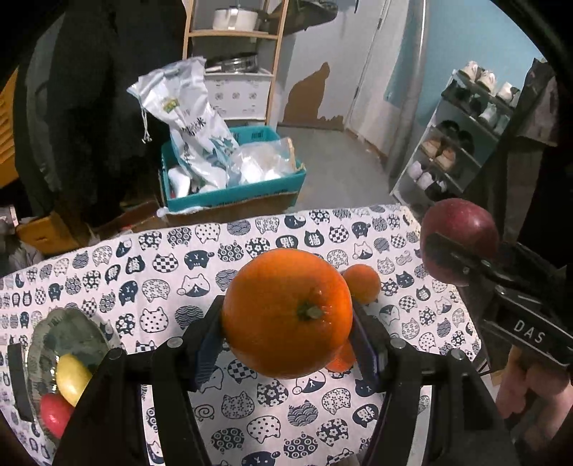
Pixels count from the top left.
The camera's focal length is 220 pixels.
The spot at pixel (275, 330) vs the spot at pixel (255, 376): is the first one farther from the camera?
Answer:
No
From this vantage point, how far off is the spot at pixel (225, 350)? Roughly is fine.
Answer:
About 26cm
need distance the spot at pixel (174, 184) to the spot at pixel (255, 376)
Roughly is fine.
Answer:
About 47cm
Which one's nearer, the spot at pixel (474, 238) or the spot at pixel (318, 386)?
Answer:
The spot at pixel (474, 238)
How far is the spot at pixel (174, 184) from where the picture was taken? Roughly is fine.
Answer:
About 49cm
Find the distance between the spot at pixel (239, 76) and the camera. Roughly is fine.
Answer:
About 51cm
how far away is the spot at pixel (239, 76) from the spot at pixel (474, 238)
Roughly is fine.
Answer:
About 69cm
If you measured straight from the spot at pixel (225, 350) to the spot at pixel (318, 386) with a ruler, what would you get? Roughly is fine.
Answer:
About 13cm
